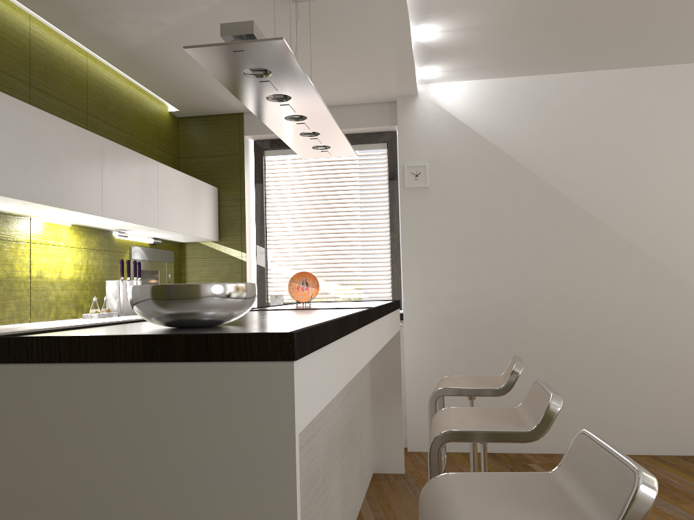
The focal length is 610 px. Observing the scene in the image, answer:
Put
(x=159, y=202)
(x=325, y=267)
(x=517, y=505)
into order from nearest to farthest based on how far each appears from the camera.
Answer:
(x=517, y=505) < (x=159, y=202) < (x=325, y=267)

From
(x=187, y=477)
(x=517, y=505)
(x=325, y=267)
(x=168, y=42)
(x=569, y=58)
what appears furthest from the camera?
(x=325, y=267)

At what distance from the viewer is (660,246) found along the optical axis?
4292 mm

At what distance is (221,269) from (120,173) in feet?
5.29

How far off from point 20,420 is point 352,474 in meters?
2.15

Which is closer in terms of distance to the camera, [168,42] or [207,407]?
[207,407]

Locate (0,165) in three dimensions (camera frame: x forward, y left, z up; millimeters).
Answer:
(2475, 1414, 387)

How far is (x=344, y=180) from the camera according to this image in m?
4.98

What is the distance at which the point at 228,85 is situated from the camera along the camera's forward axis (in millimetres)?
2271

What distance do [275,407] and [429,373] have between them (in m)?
3.49

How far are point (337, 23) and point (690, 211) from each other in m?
2.82

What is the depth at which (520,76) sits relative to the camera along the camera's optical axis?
14.7 feet

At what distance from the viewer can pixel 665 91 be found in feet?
14.2

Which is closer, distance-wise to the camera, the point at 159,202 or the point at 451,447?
the point at 159,202

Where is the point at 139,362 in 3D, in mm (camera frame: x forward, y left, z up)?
(1185, 406, -201)

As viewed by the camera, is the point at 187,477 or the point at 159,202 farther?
the point at 159,202

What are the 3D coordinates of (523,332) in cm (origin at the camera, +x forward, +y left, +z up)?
(441, -128, -52)

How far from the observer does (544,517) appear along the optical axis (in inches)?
48.3

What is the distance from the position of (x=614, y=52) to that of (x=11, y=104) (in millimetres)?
3621

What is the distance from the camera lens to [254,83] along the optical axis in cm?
225

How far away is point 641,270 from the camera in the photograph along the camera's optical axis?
430 cm

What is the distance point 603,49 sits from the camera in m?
4.02

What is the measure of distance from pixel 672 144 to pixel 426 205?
1.78m
